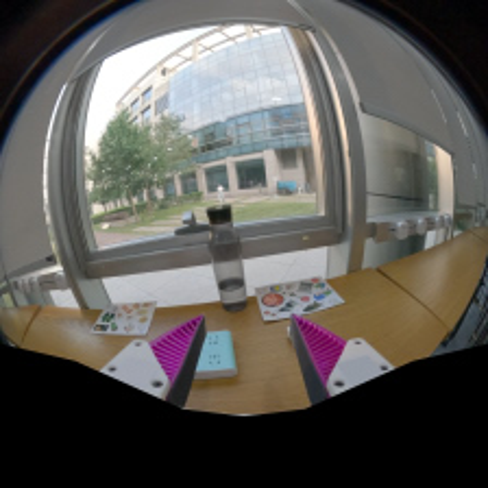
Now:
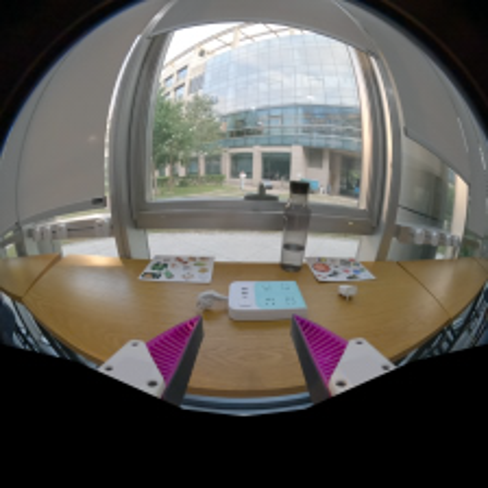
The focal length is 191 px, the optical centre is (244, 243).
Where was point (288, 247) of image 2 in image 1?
[224, 284]
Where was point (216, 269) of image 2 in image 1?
[156, 316]
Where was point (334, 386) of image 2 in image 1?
on the gripper
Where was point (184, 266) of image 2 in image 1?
[127, 316]
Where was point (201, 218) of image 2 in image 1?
[137, 263]
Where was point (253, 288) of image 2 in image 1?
hidden
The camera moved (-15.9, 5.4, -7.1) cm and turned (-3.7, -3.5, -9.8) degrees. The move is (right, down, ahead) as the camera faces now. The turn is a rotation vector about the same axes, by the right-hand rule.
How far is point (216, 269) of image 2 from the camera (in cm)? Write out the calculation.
In image 1: (156, 316)
Lens distortion: too large to triangulate
Estimated depth: about 54.8 cm
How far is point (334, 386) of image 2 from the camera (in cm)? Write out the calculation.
In image 1: it moves with the camera, so can't triangulate
Estimated depth: about 5.8 cm
